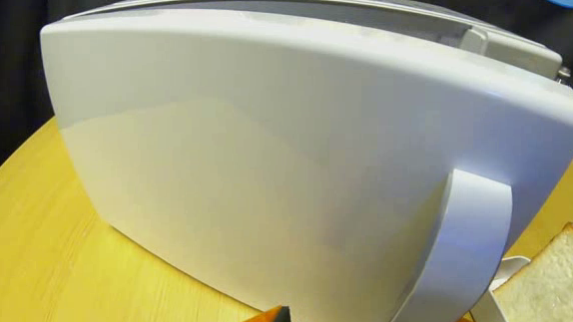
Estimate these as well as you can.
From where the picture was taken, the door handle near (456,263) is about 7.7cm away.
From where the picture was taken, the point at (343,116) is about 9.9cm away.
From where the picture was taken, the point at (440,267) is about 7.9cm away.
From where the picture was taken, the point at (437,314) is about 8.6cm away.
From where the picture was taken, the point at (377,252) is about 12.8cm away.
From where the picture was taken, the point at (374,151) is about 10.1cm away.
